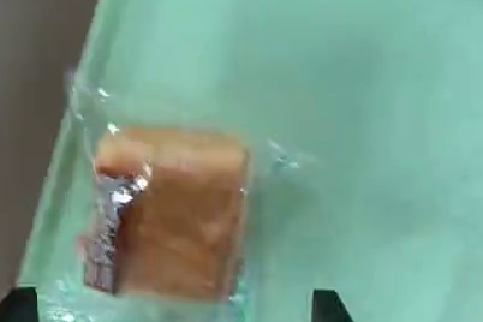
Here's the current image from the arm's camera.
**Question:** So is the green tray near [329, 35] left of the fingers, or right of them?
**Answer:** Right.

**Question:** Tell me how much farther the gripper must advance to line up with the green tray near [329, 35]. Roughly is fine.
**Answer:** 0.09 metres.

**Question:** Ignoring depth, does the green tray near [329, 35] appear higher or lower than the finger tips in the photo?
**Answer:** Higher.

